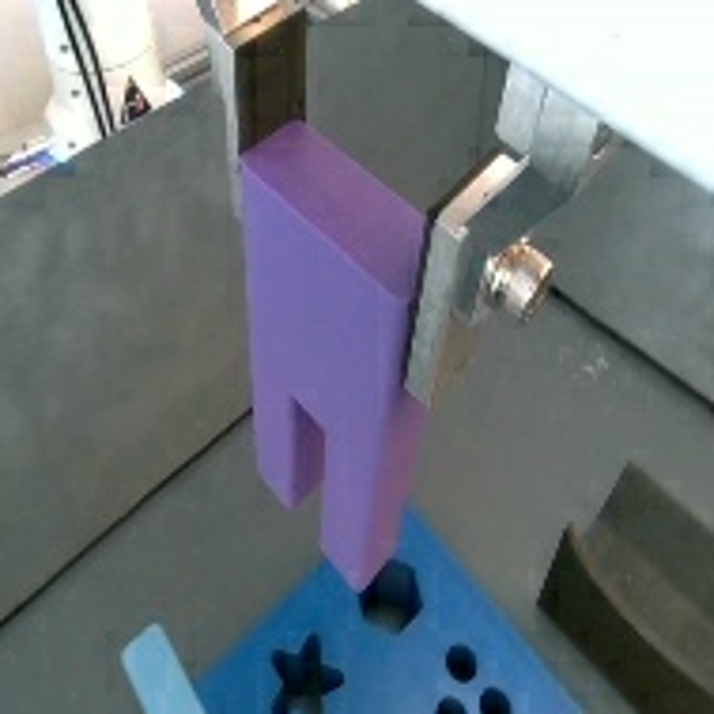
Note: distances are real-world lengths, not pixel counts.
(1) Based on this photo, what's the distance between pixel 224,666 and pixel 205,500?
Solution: 14.2 cm
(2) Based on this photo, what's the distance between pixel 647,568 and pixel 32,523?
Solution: 45.8 cm
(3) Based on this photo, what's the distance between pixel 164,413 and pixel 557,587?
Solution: 31.5 cm
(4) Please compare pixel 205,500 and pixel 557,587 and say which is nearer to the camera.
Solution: pixel 557,587
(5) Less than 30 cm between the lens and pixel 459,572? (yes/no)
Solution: no
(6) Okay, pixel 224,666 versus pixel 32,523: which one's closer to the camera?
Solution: pixel 224,666
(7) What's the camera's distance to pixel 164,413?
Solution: 47.9 cm
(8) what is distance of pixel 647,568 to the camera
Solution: 44.5 cm
